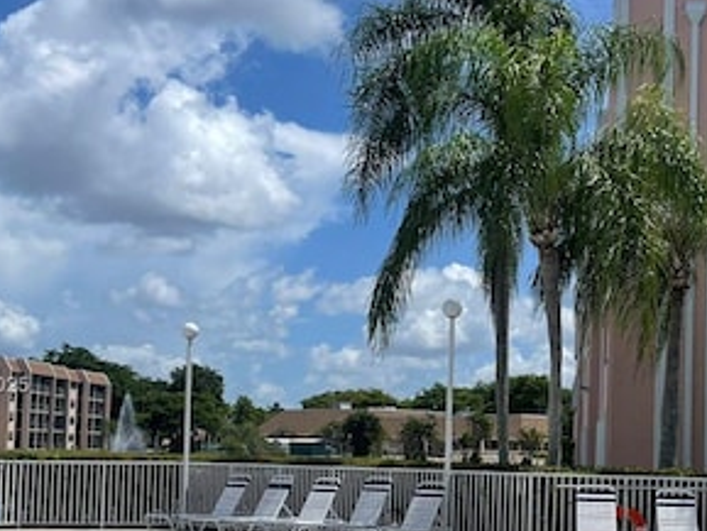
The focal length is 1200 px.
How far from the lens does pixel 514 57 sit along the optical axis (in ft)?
49.2

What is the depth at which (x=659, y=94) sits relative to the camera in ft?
52.5

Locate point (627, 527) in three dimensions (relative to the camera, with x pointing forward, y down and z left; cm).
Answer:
(1337, 299, -313)

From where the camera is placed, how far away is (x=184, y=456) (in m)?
16.9

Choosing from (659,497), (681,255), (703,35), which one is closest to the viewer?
(659,497)

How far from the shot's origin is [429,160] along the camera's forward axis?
50.7ft

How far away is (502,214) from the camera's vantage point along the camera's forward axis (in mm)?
15064

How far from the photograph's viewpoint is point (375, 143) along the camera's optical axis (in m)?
17.4

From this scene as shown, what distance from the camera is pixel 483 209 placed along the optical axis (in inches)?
606

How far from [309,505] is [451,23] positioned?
7.24 metres

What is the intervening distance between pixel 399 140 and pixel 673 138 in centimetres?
403

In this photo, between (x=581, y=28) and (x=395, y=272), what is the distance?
4150 millimetres

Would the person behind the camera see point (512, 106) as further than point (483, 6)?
No

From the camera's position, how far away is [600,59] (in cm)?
1596

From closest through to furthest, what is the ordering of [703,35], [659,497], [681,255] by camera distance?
[659,497] < [681,255] < [703,35]

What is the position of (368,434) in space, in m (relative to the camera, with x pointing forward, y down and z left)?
(52.86, 7.42, -0.64)

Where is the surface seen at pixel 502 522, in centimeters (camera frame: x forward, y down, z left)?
(1383, 300, -174)

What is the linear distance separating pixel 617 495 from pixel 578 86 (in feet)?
18.0

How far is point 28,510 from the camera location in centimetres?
1703

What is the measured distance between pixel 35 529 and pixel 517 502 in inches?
274

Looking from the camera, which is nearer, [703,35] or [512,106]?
[512,106]

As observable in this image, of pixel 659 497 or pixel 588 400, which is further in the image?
pixel 588 400

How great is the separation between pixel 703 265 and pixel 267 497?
25.0 ft
